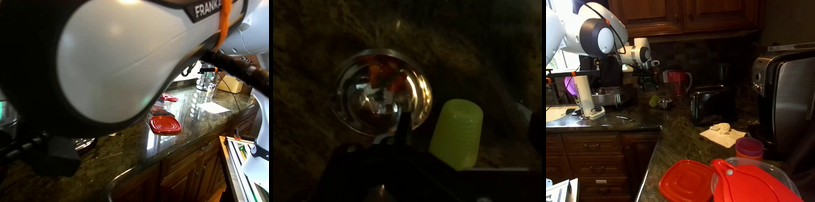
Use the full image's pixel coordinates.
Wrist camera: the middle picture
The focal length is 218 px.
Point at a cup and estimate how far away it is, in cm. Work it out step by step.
Position in the image: (458, 132)
Edges: (435, 127), (480, 140)
Apparent span = √((480 - 435)² + (140 - 127)²) = 47 px
Actual span ≈ 6.5 cm
Depth = focal length · actual span / apparent span = 218 · 6.5 / 47 = 30.1 cm
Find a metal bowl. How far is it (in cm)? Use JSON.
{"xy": [382, 94], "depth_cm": 28.8}
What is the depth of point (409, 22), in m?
0.266
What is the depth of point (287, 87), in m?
0.316
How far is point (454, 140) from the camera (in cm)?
29.4
